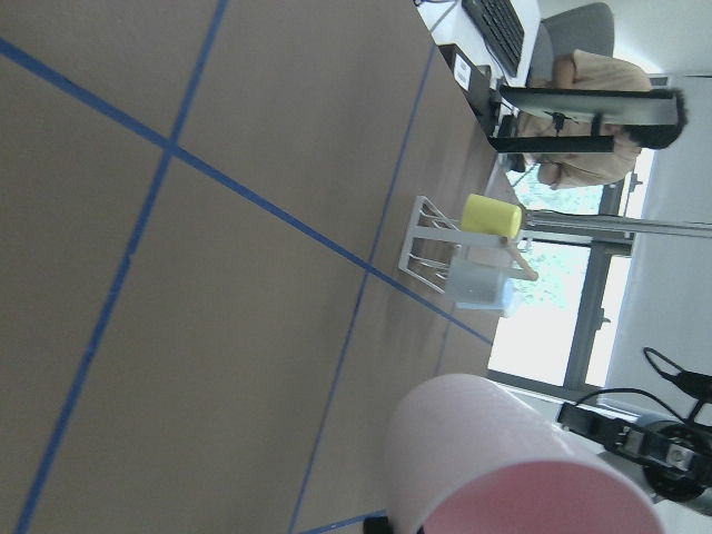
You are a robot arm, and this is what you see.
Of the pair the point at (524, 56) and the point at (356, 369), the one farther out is the point at (524, 56).
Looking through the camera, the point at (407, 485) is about 153 millimeters away.
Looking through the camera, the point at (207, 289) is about 517 millimeters away.
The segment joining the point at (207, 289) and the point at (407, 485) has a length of 402 millimeters.
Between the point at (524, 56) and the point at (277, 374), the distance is 1398 millimeters.
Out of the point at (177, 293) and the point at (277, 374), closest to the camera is the point at (177, 293).
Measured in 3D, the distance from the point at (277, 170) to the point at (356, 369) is 356 millimeters.
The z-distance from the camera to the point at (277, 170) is 580 millimeters.
